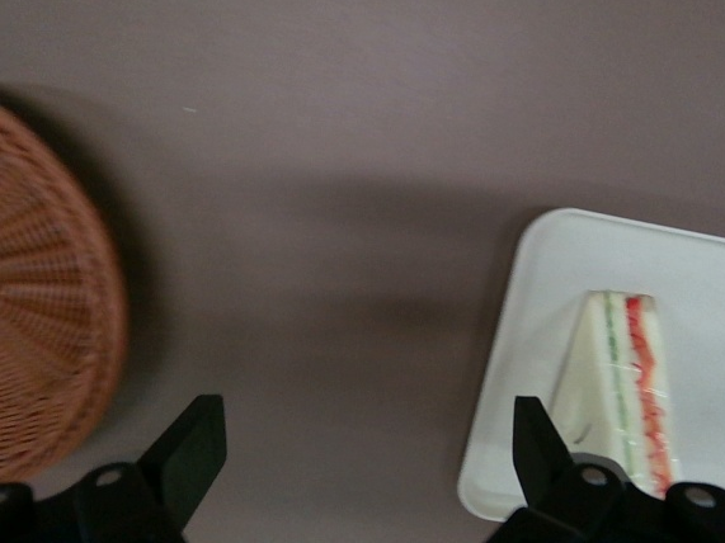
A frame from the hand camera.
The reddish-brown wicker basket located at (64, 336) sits 0.306 m from the gripper's fingertips.
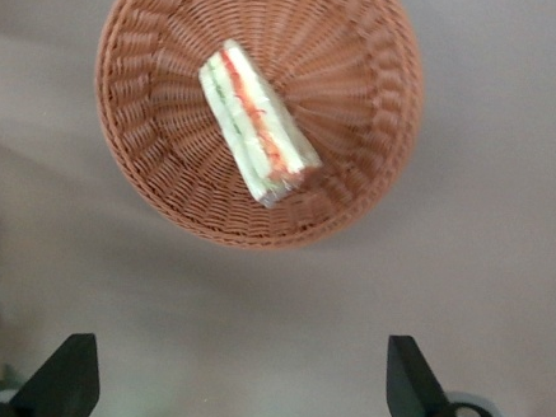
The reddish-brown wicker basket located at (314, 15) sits 0.359 m from the gripper's fingertips.
